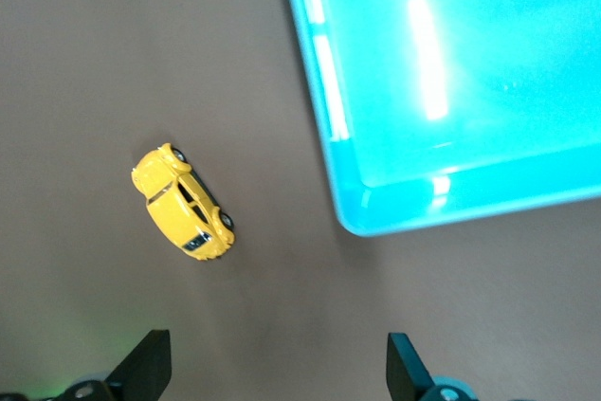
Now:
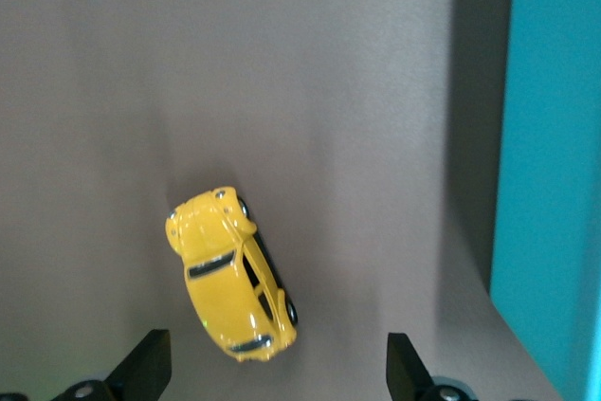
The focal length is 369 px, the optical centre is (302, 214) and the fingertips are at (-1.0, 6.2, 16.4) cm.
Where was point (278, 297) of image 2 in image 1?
[212, 210]
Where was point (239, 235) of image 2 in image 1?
[175, 171]
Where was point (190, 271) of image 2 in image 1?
[149, 201]
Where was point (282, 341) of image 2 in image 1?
[222, 239]
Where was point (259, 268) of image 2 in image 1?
[193, 191]
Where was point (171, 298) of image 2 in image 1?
[144, 223]
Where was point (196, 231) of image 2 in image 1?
[149, 175]
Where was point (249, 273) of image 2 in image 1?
[184, 194]
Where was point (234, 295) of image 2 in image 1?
[175, 209]
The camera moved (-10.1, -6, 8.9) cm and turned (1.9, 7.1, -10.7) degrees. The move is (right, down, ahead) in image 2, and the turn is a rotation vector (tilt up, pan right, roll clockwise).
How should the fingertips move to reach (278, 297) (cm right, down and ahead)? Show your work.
In image 1: (212, 210)
Lens distortion: small
Without the rotation = (212, 210) rotated by (-1.9, -7.1, 10.7) degrees = (163, 201)
Shift in x = 163 − 278 = -115 px
Pixels from centre = 163 − 302 = -139 px
Depth = (focal length × move right − pixels from centre × move ahead) ÷ shift = (369 × (-10.1) − (-139) × 8.9) ÷ (-115) = (-3726.9 − (-1237.1)) ÷ (-115) = -2489.8 ÷ (-115) = 21.7 cm
Right of the camera = (x − centre x) × depth ÷ focal length = (278 − 302) × 21.7 ÷ 369 = -1.4 cm
Down from the camera = (y − centre y) × depth ÷ focal length = (297 − 214) × 21.7 ÷ 369 = 4.9 cm
From the fingertips = (right, down, depth) − fingertips = (-1.4, 4.9, 21.7) − (-1.0, 6.2, 16.4) = (-0.4, -1.3, 5.3) cm
If I closed now, would that point be between the fingertips? no
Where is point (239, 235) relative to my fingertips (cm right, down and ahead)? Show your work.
In image 1: (175, 171)
Lens distortion: small
Without the rotation = (175, 171) rotated by (-1.9, -7.1, 10.7) degrees = (132, 153)
Shift in x = 132 − 239 = -107 px
Pixels from centre = 132 − 302 = -170 px
Depth = (focal length × move right − pixels from centre × move ahead) ÷ shift = (369 × (-10.1) − (-170) × 8.9) ÷ (-107) = (-3726.9 − (-1513)) ÷ (-107) = -2213.9 ÷ (-107) = 20.7 cm
Right of the camera = (x − centre x) × depth ÷ focal length = (239 − 302) × 20.7 ÷ 369 = -3.5 cm
Down from the camera = (y − centre y) × depth ÷ focal length = (235 − 214) × 20.7 ÷ 369 = 1.2 cm
From the fingertips = (right, down, depth) − fingertips = (-3.5, 1.2, 20.7) − (-1.0, 6.2, 16.4) = (-2.5, -5.0, 4.3) cm
If I closed now, would that point be between the fingertips? no
